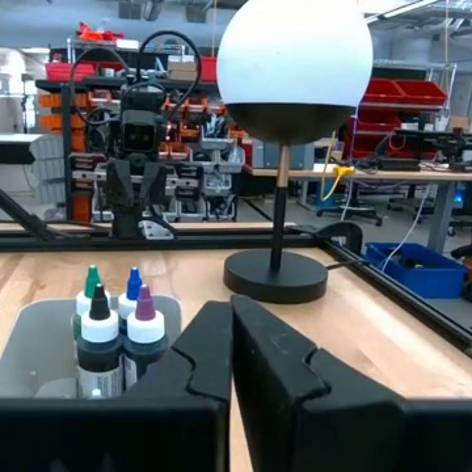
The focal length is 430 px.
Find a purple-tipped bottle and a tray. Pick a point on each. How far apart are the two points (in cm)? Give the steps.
Purple-tipped bottle: pixel (147, 342), depth ≈ 30.6 cm
Tray: pixel (33, 374), depth ≈ 36.0 cm
Difference across the image ≈ 11.0 cm
Depth difference = 36.0 - 30.6 = 5.4 cm
Total distance = √(difference across the image² + depth difference²) = √(11.0² + 5.4²) = 12.3 cm
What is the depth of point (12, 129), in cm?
480.6
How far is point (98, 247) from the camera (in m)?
0.748
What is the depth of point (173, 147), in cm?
231.9
